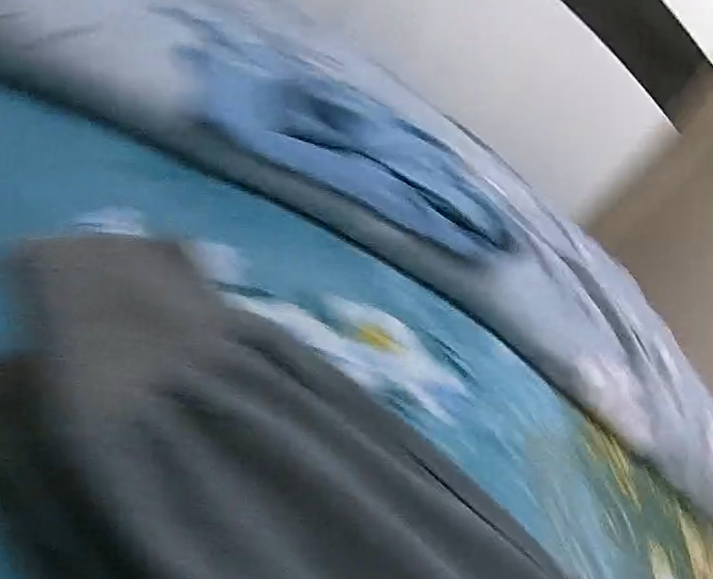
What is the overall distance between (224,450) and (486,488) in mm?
179

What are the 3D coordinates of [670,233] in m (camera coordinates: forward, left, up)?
(2.912, -1.756, 0.421)

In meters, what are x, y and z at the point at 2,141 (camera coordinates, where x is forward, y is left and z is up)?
(0.260, 0.176, 0.090)

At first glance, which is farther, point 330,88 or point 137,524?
point 330,88

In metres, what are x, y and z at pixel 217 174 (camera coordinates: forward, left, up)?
(0.374, 0.088, 0.079)

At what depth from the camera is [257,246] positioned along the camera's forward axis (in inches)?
13.10

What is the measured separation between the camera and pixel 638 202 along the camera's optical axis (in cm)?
323.9

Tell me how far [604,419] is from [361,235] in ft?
0.953

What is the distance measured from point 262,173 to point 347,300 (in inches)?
4.05

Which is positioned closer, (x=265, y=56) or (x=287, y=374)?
(x=287, y=374)

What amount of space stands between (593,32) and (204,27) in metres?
1.467

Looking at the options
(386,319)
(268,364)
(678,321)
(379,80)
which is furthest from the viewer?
(678,321)

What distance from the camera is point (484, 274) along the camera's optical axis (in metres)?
0.455

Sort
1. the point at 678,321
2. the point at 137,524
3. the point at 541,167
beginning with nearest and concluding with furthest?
the point at 137,524
the point at 541,167
the point at 678,321

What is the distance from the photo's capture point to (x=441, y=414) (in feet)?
1.048

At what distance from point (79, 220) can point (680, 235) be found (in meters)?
3.232

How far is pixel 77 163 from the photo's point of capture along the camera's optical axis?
0.286 meters

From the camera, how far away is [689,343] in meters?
2.478

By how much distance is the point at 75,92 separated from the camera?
0.317m

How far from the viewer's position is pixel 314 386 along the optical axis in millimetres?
214

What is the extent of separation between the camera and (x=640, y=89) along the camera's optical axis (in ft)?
5.494

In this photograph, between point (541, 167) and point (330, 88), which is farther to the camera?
point (541, 167)

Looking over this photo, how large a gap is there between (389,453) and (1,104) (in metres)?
0.291
